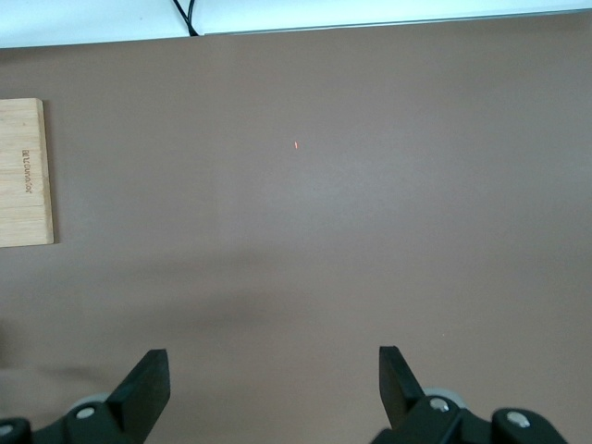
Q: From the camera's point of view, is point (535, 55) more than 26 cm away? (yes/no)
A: Yes.
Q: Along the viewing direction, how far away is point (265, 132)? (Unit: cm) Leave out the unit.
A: 60.5
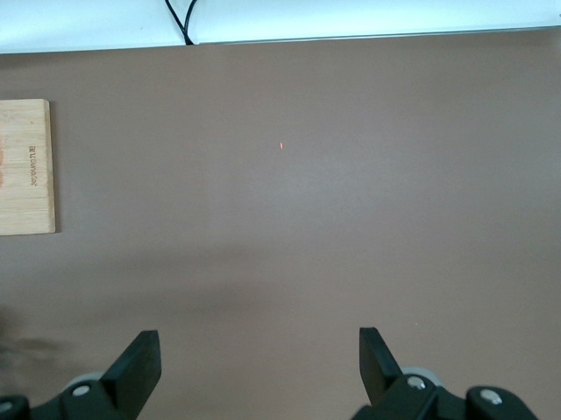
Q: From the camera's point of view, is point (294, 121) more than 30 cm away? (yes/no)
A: Yes.
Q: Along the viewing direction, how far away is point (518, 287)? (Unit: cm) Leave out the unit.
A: 63.5
